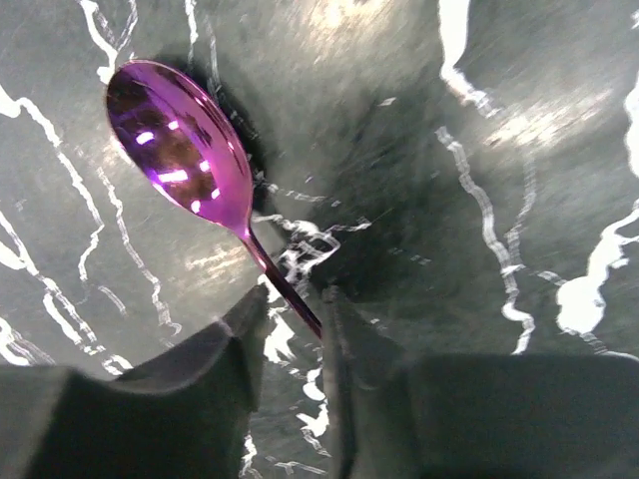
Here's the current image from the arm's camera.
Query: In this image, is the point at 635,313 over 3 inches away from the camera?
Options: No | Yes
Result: Yes
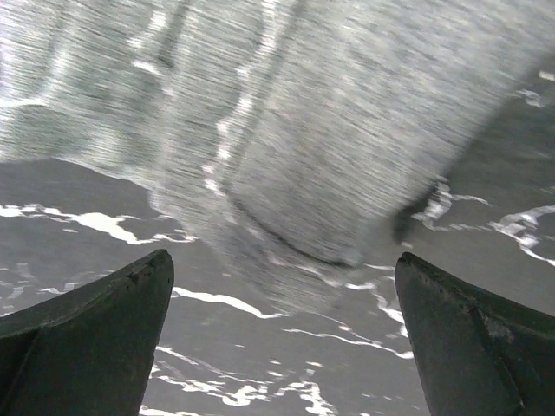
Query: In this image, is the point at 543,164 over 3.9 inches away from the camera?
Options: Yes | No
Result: Yes
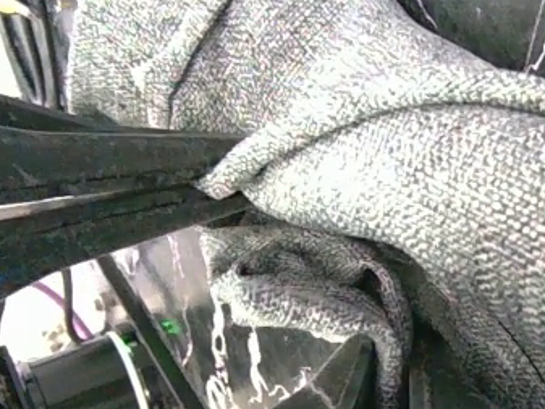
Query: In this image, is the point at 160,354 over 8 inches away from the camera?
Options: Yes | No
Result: Yes
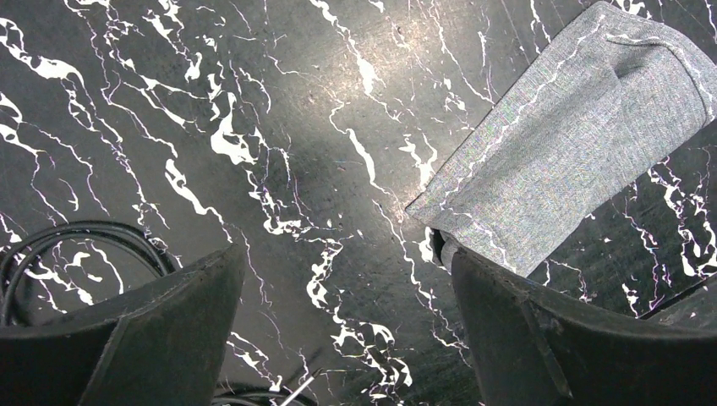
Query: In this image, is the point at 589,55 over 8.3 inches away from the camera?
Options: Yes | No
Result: Yes
